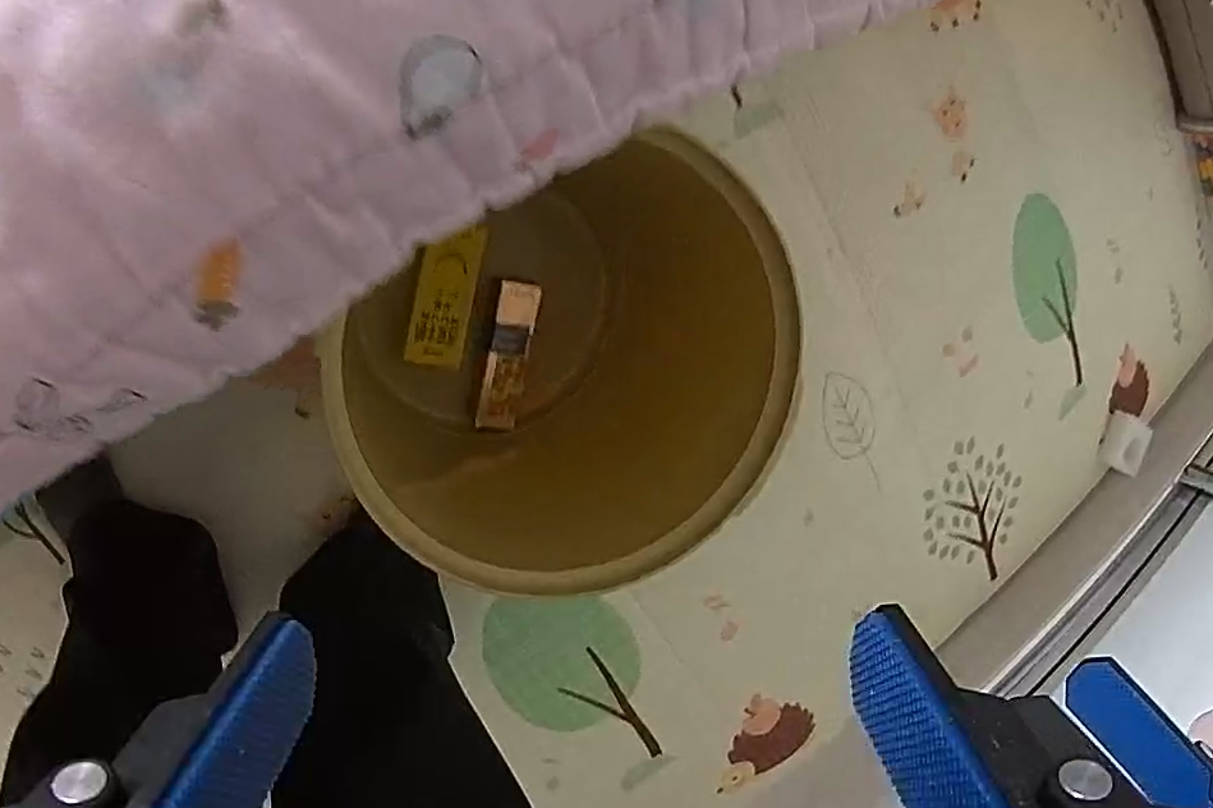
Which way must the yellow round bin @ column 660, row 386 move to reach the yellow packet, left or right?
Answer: Left
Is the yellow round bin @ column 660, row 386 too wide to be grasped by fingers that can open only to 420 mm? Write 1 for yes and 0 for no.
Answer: 0
